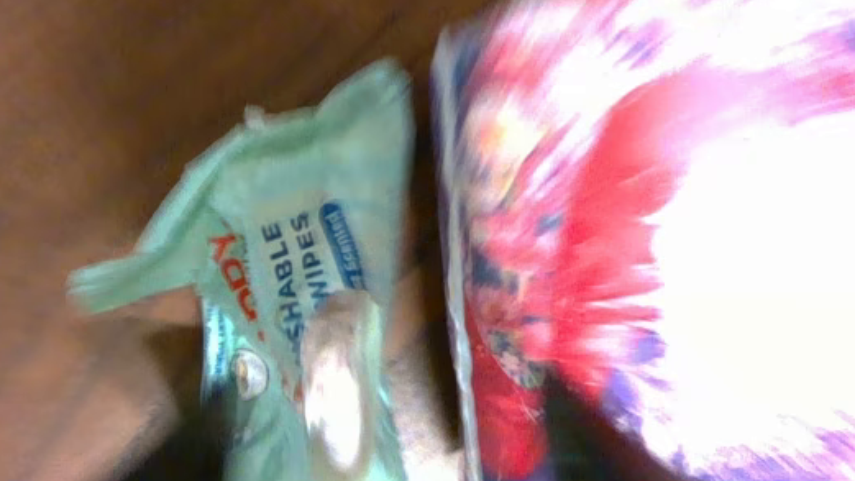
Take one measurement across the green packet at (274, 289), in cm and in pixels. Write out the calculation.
Physical size ≈ 8.2 cm
Opposite edges: (69, 290), (391, 289)
Apparent size = √((391 − 69)² + (290 − 289)²) = 322 px
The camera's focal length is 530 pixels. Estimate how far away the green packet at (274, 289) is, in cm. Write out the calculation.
Distance = focal length × physical size ÷ apparent size = 530 × 8.2 ÷ 322 = 13.5 cm
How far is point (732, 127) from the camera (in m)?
0.096
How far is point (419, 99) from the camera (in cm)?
14.5
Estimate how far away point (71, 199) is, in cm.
13.2
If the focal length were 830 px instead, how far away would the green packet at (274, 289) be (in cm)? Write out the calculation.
Distance = focal length × physical size ÷ apparent size = 830 × 8.2 ÷ 322 = 21.1 cm
